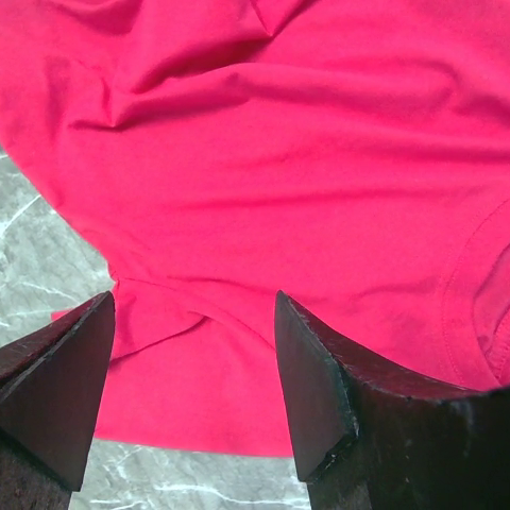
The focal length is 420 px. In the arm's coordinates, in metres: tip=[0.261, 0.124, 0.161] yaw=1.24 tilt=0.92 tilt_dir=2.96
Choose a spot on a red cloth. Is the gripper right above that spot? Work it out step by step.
Red cloth: pixel (334, 153)
Going straight down, the gripper lands at: (242, 286)
Error right in the image: about 0.063 m
Error up in the image: about 0.090 m
Image right, in the arm's axes = (cos(yaw), sin(yaw)) = (cos(1.24), sin(1.24)) = (0.325, 0.946)
Image up, in the arm's axes = (-sin(yaw), cos(yaw)) = (-0.946, 0.325)
Move = error right * image right + error up * image up = 0.063 * (0.325, 0.946) + 0.090 * (-0.946, 0.325) = (-0.065, 0.089) m
Target = tip + move = (0.261, 0.124) + (-0.065, 0.089) = (0.196, 0.213) m
Distance to move = sqrt((-0.065)^2 + 0.089^2) = 0.110 m
Lined up (within 0.02 m)? 0.110 >= 0.02, so no
